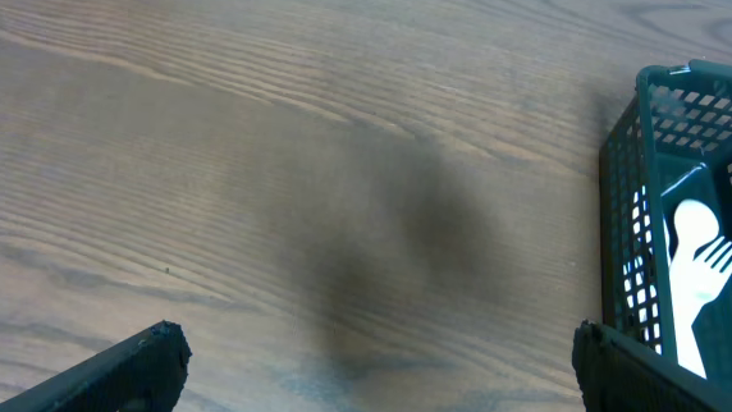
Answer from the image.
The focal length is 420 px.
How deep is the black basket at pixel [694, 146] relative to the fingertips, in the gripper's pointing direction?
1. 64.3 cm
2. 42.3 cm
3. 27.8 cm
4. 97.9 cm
3
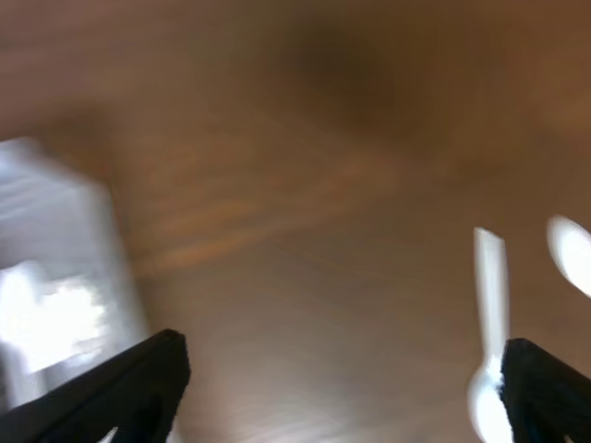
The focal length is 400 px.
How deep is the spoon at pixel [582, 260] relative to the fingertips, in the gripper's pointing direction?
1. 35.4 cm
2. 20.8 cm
2
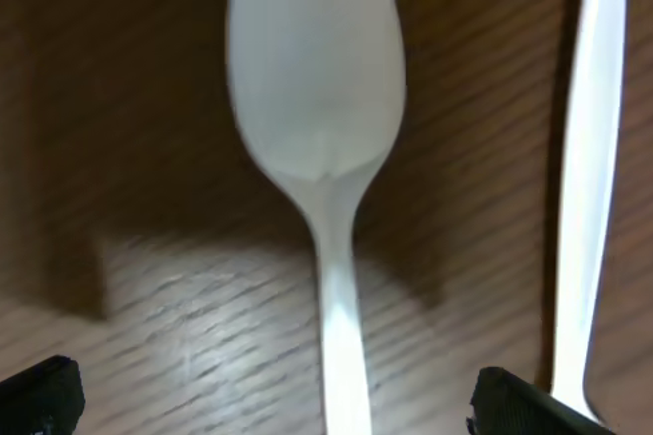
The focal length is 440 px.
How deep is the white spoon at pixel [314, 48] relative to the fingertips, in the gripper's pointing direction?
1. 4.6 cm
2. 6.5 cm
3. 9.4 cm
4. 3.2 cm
4
